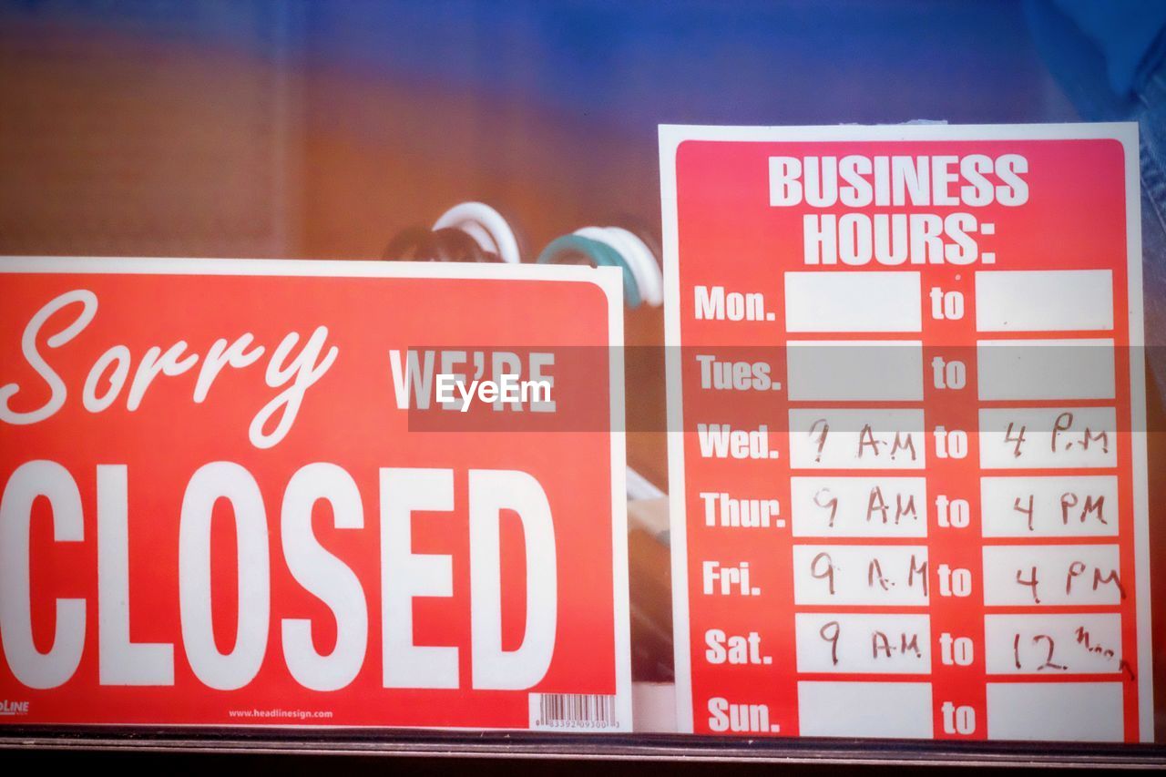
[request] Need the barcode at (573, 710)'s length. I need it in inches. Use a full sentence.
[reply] The actual length of the barcode at (573, 710) is close to 1.4 in.
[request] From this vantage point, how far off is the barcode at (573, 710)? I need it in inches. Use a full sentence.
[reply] The distance between the camera and the barcode at (573, 710) comes out to 15.5 in.
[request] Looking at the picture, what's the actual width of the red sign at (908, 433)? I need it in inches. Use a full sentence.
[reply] The physical width of the red sign at (908, 433) comes out to 7.9 in.
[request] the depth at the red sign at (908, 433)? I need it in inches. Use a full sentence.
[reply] From the viewpoint of this photo, the red sign at (908, 433) is 15.1 in away.
